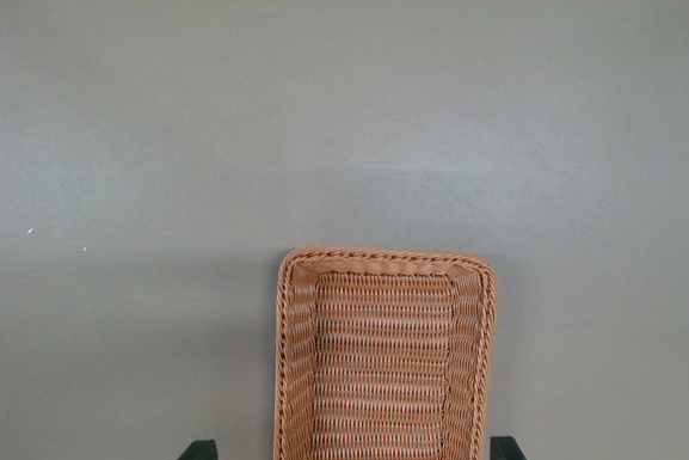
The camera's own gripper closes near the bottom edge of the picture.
how much left or right till im lined up with the basket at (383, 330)
=> right 1.3 centimetres
what depth is the basket at
=> approx. 57.8 centimetres
